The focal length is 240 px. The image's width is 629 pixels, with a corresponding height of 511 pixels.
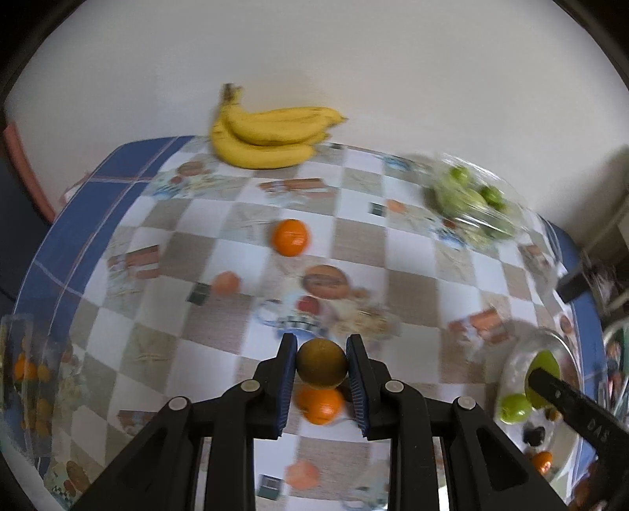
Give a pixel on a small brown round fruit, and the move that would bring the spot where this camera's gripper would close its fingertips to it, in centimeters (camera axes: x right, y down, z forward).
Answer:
[321,363], offset (0.2, 0.6, -2.2)

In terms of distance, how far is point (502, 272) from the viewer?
28.8 cm

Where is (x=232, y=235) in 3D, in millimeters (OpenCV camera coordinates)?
(-103, -49, 271)

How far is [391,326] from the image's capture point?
23.5 cm

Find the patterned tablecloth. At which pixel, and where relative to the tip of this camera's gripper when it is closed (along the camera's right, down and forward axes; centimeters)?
(413, 283), offset (10.8, -2.7, 13.1)

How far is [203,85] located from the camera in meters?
0.305

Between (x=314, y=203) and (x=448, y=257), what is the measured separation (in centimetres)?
19.2

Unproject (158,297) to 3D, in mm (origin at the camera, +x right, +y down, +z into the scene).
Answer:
(-177, 23, 224)

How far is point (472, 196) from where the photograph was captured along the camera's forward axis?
1.014 ft

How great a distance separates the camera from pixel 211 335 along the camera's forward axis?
213mm

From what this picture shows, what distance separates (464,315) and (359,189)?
0.224 meters

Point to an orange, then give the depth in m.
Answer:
(320, 405), 0.164 m

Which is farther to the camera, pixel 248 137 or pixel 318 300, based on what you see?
pixel 248 137

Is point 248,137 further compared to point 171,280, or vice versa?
point 248,137

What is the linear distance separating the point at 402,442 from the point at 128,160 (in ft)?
1.969

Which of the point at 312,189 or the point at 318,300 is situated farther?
the point at 312,189

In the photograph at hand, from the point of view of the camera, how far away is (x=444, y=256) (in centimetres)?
28.5

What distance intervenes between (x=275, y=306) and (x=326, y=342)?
12.8cm

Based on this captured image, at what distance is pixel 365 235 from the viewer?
0.944 ft

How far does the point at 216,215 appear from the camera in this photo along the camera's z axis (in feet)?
0.934
